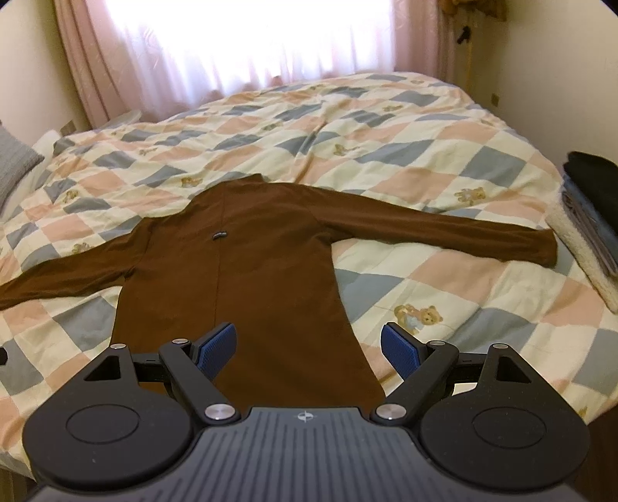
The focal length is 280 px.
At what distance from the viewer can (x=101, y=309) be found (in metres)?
0.473

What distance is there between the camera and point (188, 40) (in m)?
1.296

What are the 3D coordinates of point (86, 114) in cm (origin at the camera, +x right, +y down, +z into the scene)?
(-160.3, -105.7, 142.7)

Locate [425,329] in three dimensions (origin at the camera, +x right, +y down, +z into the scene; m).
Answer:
(0.172, 0.102, 0.385)

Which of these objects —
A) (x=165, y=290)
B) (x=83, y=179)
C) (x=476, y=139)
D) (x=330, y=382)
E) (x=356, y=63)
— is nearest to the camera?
(x=330, y=382)

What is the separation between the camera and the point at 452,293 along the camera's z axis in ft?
1.380

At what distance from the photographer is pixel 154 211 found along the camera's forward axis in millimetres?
670

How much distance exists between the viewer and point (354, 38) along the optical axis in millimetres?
1437

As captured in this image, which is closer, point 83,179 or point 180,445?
point 180,445

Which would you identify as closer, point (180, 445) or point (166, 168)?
point (180, 445)

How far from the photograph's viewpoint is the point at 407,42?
1.460m

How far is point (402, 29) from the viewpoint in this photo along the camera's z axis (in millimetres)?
1383

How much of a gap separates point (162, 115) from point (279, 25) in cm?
99.9

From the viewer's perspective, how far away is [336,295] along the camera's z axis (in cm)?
44.9

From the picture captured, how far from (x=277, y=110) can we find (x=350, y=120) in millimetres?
306

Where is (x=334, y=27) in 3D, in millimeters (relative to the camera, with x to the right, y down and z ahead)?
(172, -1458, 1366)

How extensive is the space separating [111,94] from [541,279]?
2406 millimetres

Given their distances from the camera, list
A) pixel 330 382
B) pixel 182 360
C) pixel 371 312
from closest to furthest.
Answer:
pixel 182 360 → pixel 330 382 → pixel 371 312

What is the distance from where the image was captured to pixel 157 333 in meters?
0.431

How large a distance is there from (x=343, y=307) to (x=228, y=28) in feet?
5.917

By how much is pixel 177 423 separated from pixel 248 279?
442mm

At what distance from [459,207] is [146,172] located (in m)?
0.920

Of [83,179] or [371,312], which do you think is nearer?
[371,312]
